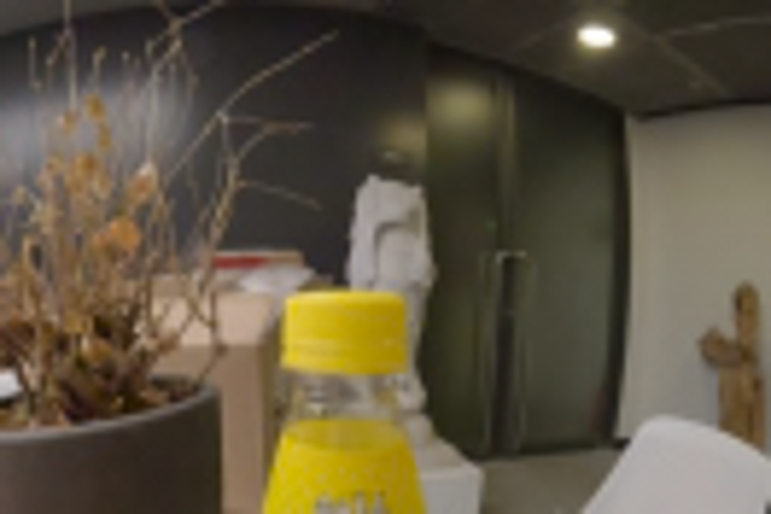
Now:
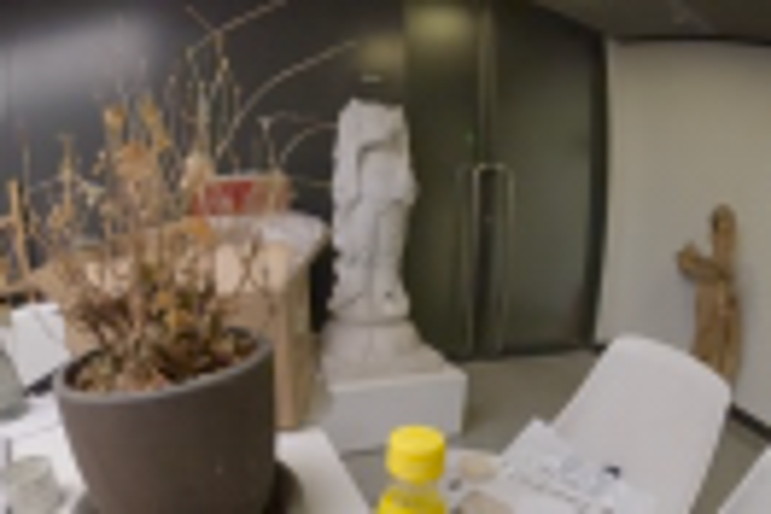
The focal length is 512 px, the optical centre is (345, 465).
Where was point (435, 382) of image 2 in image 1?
[449, 479]
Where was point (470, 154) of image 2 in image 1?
[491, 241]
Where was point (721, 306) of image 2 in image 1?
[745, 390]
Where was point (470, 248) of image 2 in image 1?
[489, 340]
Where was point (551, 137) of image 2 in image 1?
[573, 223]
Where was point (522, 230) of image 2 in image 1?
[543, 322]
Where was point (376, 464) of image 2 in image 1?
out of view
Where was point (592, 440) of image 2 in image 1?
out of view
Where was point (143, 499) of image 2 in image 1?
out of view
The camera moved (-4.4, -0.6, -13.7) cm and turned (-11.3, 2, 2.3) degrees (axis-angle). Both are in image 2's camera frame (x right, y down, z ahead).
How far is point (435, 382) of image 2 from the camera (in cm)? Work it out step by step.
Match in image 1: (449, 479)
Lens distortion: small
With the camera's turn undone = (449, 479) rotated by (11.3, -2, -2.3) degrees = (430, 374)
Disparity in y = 374 - 382 = -8 px, too small to triangulate
Estimated depth ~ 222.5 cm
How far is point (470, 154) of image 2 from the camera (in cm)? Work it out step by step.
Match in image 1: (491, 241)
Lens distortion: too large to triangulate
Estimated depth ~ 265.0 cm
